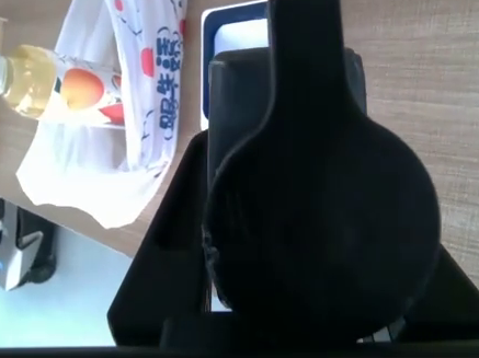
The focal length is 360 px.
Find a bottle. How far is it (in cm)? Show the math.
Position in the image: (58, 89)
Opposite edges: (35, 118), (53, 52)
Span in pixels = √((53 − 35)² + (118 − 52)²) = 68 px
Physical span ≈ 6.6 cm
Depth = focal length × physical span ÷ span in pixels = 360 × 6.6 ÷ 68 = 34.9 cm
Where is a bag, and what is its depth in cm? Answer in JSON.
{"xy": [122, 18], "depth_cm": 34.4}
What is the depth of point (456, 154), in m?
0.246
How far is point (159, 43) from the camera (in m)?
0.369
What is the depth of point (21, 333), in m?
1.940
